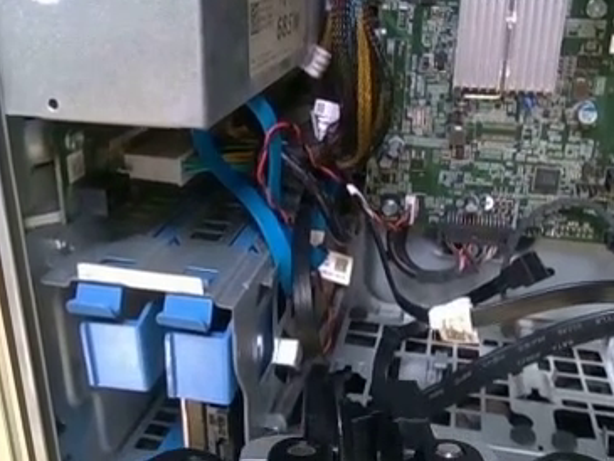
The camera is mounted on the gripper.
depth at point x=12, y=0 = 17.5 centimetres
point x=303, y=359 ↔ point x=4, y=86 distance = 16.2 centimetres
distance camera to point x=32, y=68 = 18.2 centimetres
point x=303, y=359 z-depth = 28.6 centimetres
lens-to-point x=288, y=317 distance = 28.3 centimetres
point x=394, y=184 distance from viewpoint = 32.4 centimetres
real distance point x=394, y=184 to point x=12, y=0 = 19.6 centimetres
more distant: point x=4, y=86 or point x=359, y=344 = point x=359, y=344
